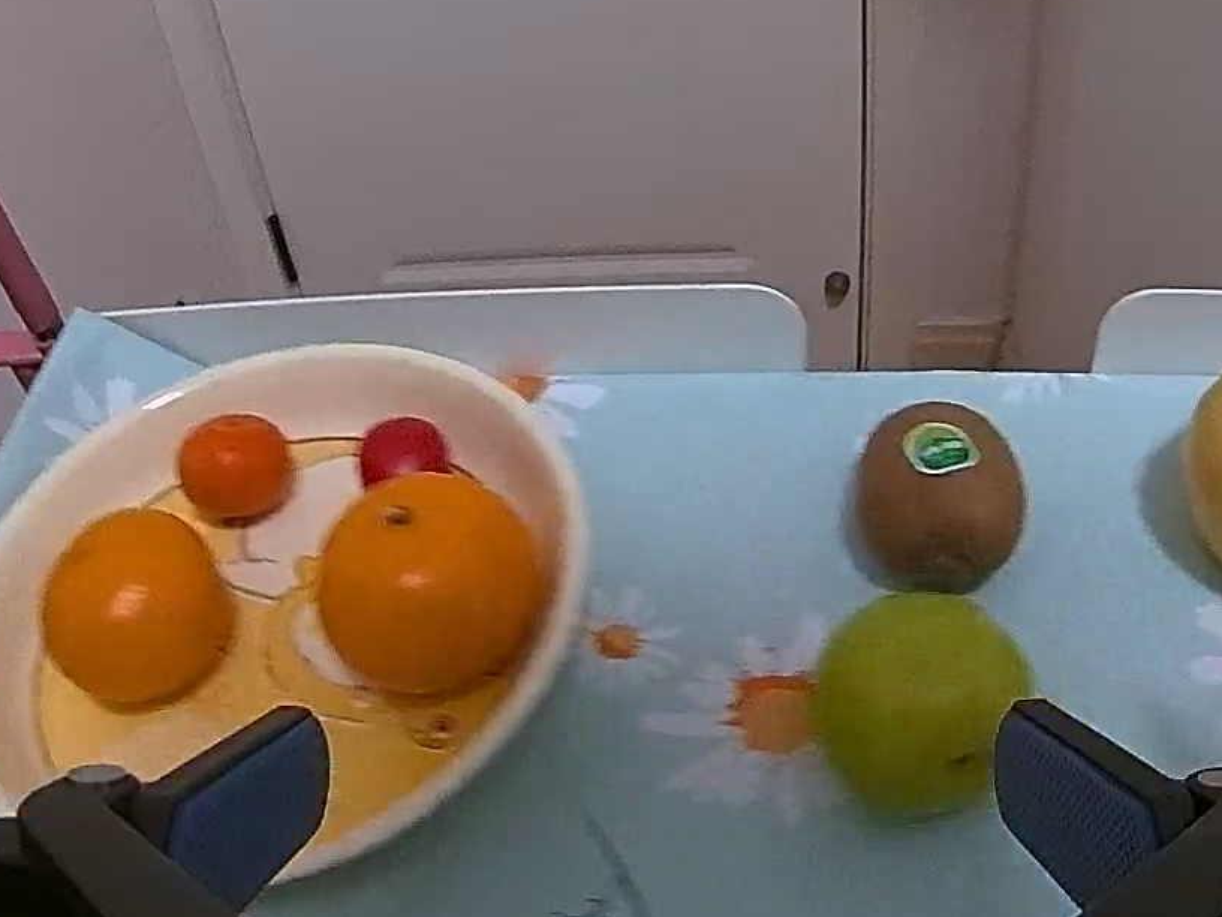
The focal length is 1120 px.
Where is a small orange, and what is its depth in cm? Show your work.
Pixel: (430, 573)
Endpoints: (326, 637), (526, 529)
Apparent size = √((526 - 326)² + (637 - 529)²) = 227 px
True size ≈ 6.1 cm
Distance = focal length × true size / apparent size = 1120 × 6.1 / 227 = 30.1 cm
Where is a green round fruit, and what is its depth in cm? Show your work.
Pixel: (920, 681)
Endpoints: (870, 803), (959, 598)
Apparent size = √((959 - 870)² + (803 - 598)²) = 223 px
True size ≈ 5.3 cm
Distance = focal length × true size / apparent size = 1120 × 5.3 / 223 = 26.6 cm
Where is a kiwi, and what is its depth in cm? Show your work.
Pixel: (938, 498)
Endpoints: (854, 497), (1025, 497)
Apparent size = 1025 - 854 = 171 px
True size ≈ 5.0 cm
Distance = focal length × true size / apparent size = 1120 × 5.0 / 171 = 32.7 cm
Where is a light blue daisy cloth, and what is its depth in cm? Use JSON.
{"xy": [662, 856], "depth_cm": 27.2}
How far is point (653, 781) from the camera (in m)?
0.288
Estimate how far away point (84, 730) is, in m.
0.300
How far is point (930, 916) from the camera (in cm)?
25.3
